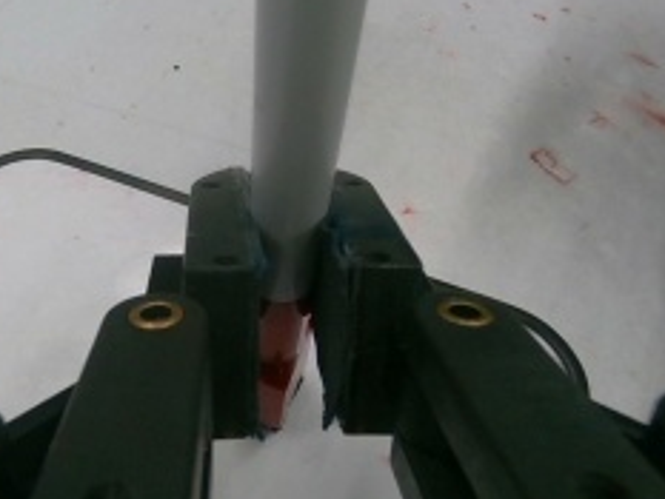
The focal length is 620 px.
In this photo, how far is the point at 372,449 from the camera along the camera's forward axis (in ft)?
0.413

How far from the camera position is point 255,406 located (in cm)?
8.4

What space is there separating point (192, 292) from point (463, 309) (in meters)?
0.034

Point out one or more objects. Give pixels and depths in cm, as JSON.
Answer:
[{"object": "marker", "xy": [309, 78], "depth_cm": 7.5}]

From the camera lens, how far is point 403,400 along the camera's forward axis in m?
0.085

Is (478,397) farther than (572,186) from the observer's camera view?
No

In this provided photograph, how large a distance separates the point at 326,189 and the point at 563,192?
4.36 inches

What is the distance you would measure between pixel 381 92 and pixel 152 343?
15.0 centimetres

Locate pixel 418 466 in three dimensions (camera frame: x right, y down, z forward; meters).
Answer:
(0.011, 0.028, 0.081)

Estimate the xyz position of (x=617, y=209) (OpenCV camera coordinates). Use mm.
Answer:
(76, -11, 180)

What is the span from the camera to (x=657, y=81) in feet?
0.715

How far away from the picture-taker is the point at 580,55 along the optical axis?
0.732ft

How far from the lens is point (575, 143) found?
19.5 cm

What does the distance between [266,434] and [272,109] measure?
2.81 inches

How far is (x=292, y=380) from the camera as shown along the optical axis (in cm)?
11.0

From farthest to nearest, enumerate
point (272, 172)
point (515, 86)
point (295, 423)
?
1. point (515, 86)
2. point (295, 423)
3. point (272, 172)

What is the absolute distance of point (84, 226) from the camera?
15.1cm

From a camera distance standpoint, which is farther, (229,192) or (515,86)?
(515,86)
